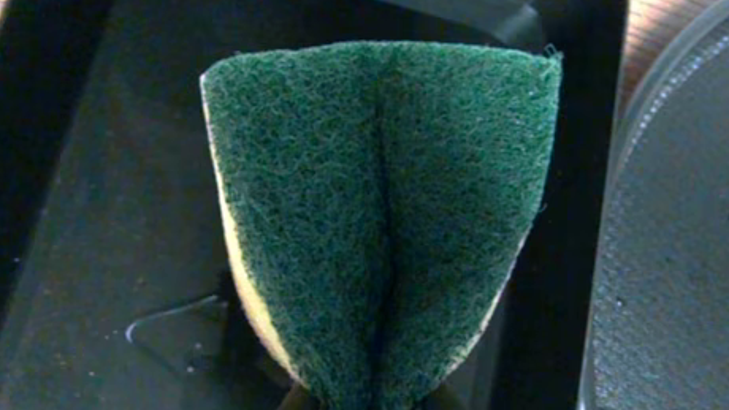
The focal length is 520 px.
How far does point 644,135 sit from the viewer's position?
218mm

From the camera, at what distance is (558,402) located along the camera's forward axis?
16.4 cm

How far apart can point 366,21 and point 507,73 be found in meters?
0.10

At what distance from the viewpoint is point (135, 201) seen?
0.18 meters

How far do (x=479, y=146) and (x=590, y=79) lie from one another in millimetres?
102

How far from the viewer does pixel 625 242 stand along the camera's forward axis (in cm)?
20.9

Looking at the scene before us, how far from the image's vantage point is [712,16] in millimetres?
218

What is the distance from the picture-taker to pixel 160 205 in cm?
18.1

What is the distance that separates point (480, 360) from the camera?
0.635 ft

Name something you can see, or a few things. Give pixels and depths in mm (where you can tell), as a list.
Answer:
- green scouring sponge (381,217)
- rectangular tray (49,235): 172 mm

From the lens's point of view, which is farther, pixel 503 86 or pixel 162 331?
pixel 162 331

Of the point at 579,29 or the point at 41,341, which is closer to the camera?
the point at 41,341

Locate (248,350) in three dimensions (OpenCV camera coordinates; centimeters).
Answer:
(-4.0, 5.1, 17.9)

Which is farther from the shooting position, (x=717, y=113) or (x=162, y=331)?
(x=717, y=113)

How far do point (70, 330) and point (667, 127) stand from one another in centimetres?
24.7

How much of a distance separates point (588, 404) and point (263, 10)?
0.19m

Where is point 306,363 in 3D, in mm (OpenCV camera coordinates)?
(-9, 26, 84)

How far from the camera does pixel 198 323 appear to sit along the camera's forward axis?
177 mm
